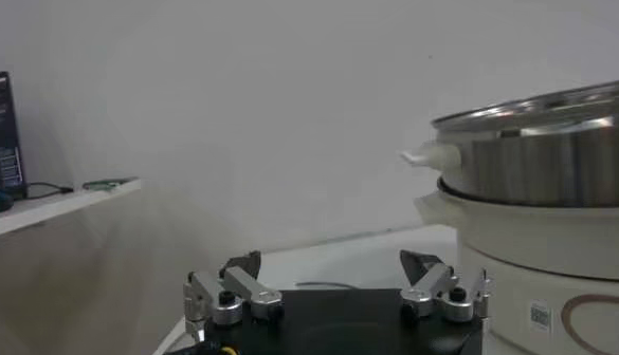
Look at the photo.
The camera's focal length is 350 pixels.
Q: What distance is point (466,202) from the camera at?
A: ~32.0 cm
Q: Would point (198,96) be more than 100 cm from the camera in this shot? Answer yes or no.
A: no
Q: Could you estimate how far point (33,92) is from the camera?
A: ~75.1 cm
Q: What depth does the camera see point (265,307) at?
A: ~16.5 cm
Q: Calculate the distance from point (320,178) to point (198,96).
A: ~30.0 cm
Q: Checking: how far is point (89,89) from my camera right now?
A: ~73.7 cm
